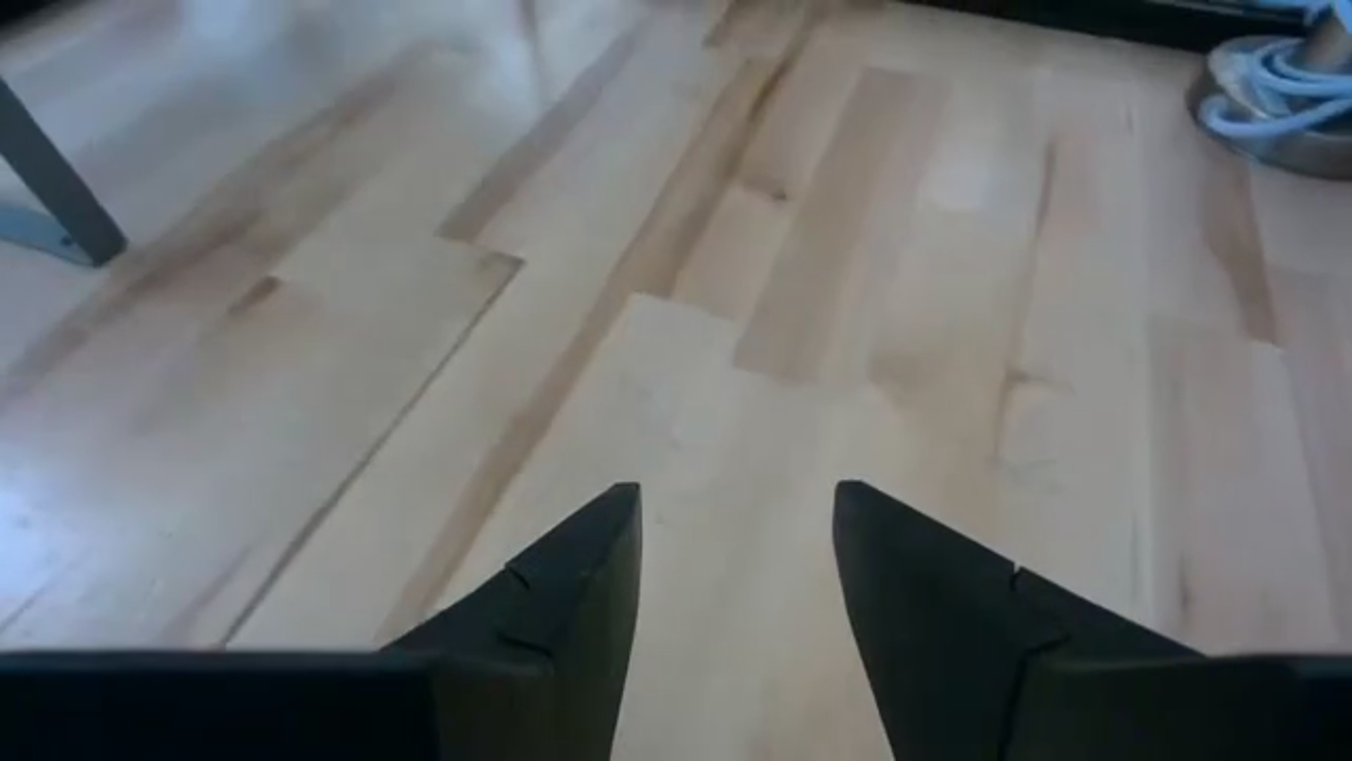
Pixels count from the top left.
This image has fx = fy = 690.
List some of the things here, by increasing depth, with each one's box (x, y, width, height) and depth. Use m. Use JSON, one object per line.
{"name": "gray metal leg", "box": [0, 80, 127, 186], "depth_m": 0.244}
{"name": "blue cable", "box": [1200, 0, 152, 140], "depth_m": 0.300}
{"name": "round metal base", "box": [1187, 36, 165, 144], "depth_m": 0.309}

